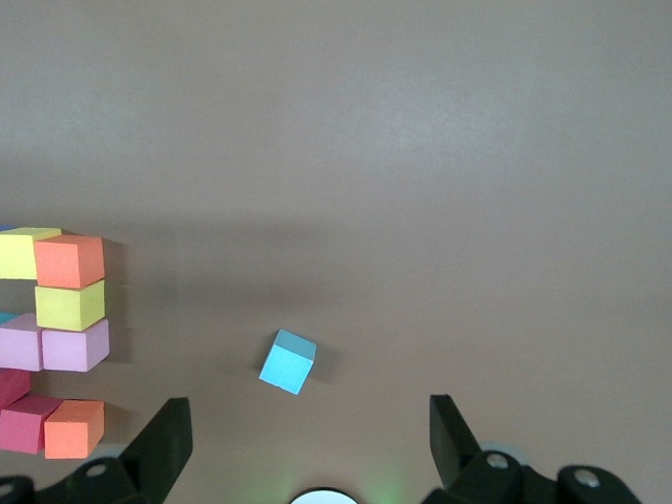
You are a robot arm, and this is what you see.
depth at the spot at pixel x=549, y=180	56.8 cm
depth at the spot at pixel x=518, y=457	66.1 cm
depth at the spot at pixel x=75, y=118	56.6 cm
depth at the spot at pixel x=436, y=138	56.0 cm
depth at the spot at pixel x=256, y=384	64.4 cm
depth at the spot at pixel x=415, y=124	55.7 cm
